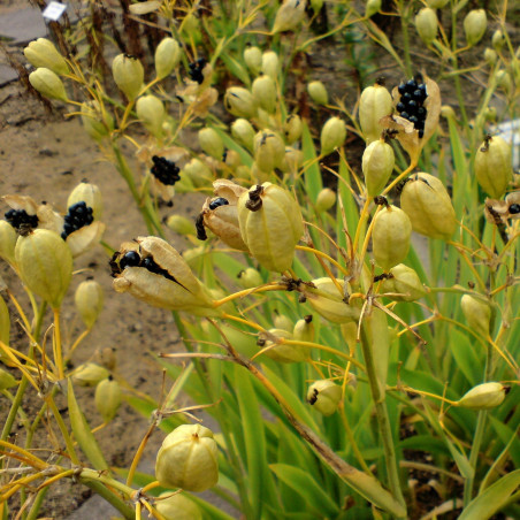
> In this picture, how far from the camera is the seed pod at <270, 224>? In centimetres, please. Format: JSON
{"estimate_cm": 25.7}
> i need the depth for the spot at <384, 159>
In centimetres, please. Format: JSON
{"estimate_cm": 29.2}
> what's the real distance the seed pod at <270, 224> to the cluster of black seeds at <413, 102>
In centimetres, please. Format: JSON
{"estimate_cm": 11.1}
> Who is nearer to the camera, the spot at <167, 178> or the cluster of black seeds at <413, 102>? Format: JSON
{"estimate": "cluster of black seeds at <413, 102>"}
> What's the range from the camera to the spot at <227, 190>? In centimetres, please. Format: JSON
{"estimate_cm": 27.4}
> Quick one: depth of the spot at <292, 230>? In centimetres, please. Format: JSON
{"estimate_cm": 26.2}
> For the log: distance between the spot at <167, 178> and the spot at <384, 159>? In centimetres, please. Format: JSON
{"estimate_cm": 17.4}
